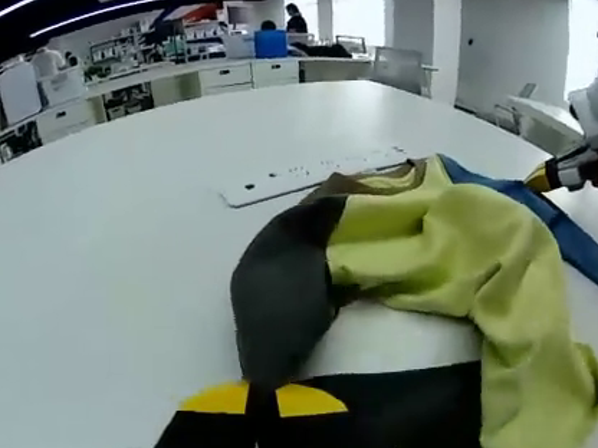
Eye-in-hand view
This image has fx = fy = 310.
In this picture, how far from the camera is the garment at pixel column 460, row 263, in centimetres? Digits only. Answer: 18.0
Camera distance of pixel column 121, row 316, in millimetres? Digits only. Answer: 173
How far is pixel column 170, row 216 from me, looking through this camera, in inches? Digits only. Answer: 10.8
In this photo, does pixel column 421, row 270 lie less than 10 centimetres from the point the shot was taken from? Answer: No
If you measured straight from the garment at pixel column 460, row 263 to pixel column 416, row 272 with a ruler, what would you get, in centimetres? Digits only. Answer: 3.3
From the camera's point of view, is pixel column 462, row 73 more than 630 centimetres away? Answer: No
